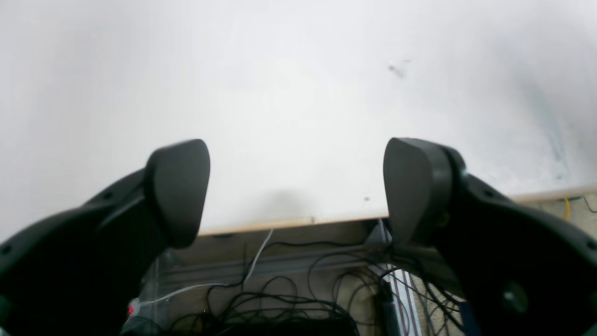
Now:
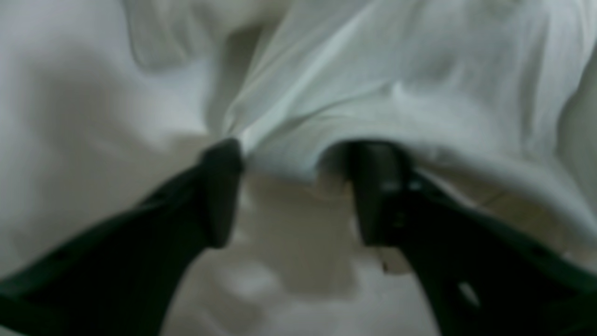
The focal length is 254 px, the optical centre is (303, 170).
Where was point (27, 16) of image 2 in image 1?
out of view
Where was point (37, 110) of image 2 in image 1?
out of view
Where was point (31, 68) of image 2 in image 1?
out of view
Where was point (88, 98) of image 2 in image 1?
out of view
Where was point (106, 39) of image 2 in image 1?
out of view
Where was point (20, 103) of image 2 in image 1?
out of view
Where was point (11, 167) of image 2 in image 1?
out of view
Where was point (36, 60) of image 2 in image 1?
out of view
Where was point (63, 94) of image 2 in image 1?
out of view
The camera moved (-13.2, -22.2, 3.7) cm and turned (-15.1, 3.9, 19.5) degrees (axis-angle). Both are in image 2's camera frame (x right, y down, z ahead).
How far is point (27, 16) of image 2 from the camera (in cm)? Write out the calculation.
Same point in image 1: out of view, so can't triangulate
Depth by eye: about 12.2 cm
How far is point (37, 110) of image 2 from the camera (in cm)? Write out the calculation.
Same point in image 1: out of view, so can't triangulate
Depth by eye: about 12.5 cm
